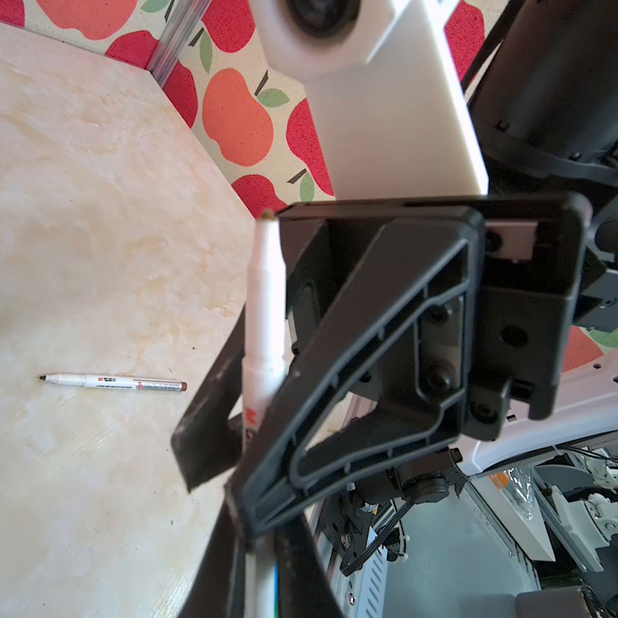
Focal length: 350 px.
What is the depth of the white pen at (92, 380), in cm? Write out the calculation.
Actual size ≈ 13.0 cm
Endpoints: (39, 377), (186, 387)
Apparent size = sqrt((186 - 39)^2 + (387 - 377)^2) = 147 px
Distance from the camera = focal length * actual size / apparent size = 350 * 13.0 / 147 = 31.0 cm
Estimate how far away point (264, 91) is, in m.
0.683
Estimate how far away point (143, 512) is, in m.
0.276
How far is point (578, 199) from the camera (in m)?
0.089
